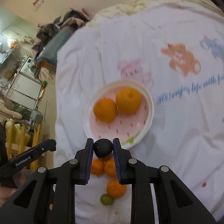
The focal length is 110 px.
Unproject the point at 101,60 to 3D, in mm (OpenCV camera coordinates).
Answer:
(-35, -192, 362)

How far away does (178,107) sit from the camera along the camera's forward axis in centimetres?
20.2

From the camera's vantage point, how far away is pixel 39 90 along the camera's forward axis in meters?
2.198

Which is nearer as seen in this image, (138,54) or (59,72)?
(138,54)

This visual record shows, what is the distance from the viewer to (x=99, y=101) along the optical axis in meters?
0.270

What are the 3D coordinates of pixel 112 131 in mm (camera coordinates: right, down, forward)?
(0, 53, 280)

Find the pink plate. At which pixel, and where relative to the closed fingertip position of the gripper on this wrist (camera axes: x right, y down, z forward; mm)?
(148, 110), offset (94, -44, 106)

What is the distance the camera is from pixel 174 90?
21.9 centimetres

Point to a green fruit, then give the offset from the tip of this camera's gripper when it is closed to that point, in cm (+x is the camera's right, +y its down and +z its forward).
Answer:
(106, 199), offset (0.3, 15.6, 5.1)

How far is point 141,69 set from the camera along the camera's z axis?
295 mm

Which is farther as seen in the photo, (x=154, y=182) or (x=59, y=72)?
(x=59, y=72)

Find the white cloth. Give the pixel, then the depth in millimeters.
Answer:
(184,137), 173 millimeters

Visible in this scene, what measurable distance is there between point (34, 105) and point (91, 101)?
243.7 centimetres

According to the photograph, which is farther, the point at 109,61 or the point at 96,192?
the point at 109,61

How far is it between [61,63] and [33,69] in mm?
2439

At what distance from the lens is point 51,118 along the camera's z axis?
1423mm

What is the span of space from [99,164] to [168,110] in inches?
7.99

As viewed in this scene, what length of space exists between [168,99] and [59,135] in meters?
0.355

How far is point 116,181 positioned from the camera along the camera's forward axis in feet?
0.653

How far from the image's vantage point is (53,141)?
21.0 cm
